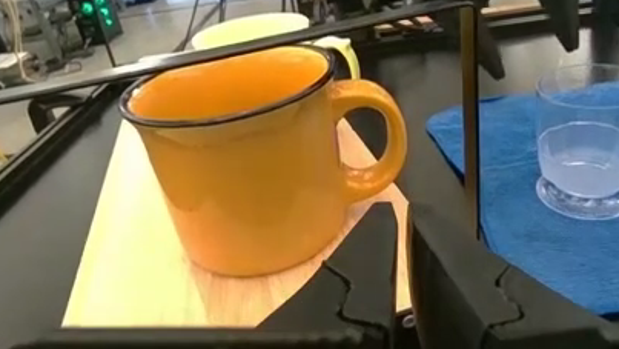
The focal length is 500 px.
From the camera, how far is the point at column 226, row 312? about 24.8 centimetres
Locate the amber mug with one point. column 251, row 174
What distance separates the point at column 470, row 288 from the point at column 57, row 34? about 431.3 centimetres
What's the distance from my viewpoint to the board located at column 168, row 262? about 28.9 centimetres
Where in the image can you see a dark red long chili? no dark red long chili in view
